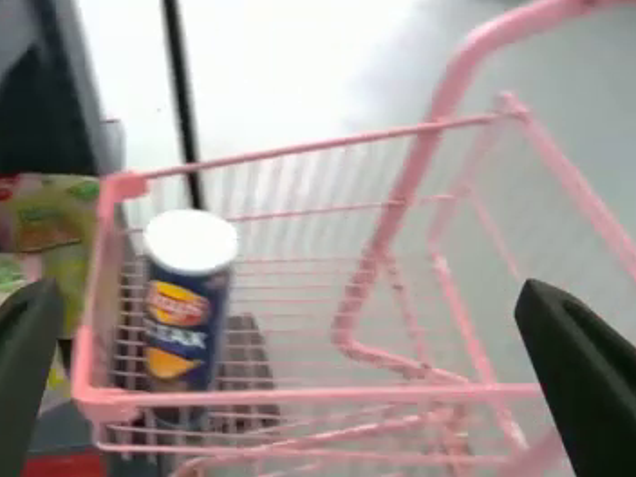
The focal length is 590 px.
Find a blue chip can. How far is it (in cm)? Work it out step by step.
Position in the image: (190, 237)
Edge pixels: (145, 300), (226, 300)
Apparent size = 226 - 145 = 81 px
Real size ≈ 6.3 cm
Depth = focal length × real size / apparent size = 590 × 6.3 / 81 = 45.9 cm
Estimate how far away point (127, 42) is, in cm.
226.6
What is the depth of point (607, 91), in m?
2.223
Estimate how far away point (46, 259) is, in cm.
71.3
